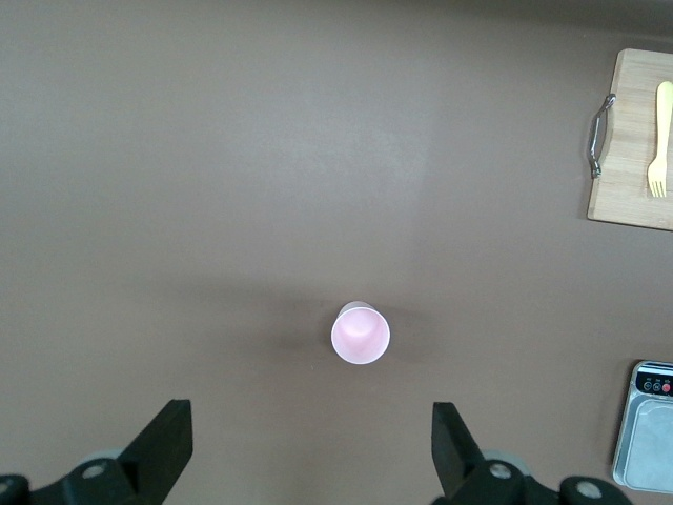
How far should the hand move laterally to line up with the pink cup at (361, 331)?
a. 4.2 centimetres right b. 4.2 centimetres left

a

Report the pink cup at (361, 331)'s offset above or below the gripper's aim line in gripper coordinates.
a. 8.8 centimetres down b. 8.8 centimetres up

a

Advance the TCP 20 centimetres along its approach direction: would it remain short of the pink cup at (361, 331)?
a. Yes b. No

a

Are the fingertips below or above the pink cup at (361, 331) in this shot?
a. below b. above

a

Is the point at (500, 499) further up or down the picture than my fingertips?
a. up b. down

b

